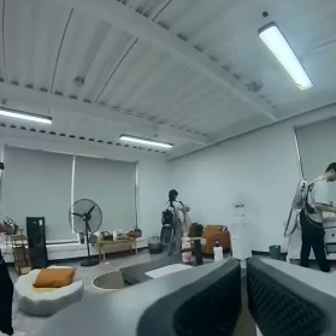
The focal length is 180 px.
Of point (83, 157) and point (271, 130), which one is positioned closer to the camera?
point (271, 130)

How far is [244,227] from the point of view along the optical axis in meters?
3.275

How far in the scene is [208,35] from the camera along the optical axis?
162.0cm

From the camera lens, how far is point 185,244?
1315 millimetres

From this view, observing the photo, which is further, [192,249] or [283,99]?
[283,99]

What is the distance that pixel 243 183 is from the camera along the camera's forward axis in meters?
3.628

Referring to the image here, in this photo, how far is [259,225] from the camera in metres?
3.211

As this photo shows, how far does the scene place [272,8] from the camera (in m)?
1.132

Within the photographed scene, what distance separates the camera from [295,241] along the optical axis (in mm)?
2150

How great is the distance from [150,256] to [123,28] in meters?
4.375

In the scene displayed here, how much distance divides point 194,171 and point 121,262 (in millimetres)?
2842

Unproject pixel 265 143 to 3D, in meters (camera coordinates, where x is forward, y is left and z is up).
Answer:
(3.270, -1.932, 0.502)

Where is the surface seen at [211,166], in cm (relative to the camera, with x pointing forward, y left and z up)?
(445.1, -105.7, 2.9)

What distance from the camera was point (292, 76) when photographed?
5.126 feet

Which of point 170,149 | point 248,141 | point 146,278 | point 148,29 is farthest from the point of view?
point 170,149

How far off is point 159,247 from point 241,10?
4.838 m

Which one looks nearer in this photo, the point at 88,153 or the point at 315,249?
the point at 315,249

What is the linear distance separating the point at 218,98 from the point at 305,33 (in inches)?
65.05

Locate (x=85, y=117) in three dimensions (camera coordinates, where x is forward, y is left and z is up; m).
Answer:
(3.643, 1.663, 0.958)

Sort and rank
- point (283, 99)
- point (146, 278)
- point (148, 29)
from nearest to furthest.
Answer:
point (146, 278) < point (148, 29) < point (283, 99)

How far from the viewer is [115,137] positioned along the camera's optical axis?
186.64 inches

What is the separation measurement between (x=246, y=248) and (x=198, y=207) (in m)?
1.794

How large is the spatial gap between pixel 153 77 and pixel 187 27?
0.940 metres
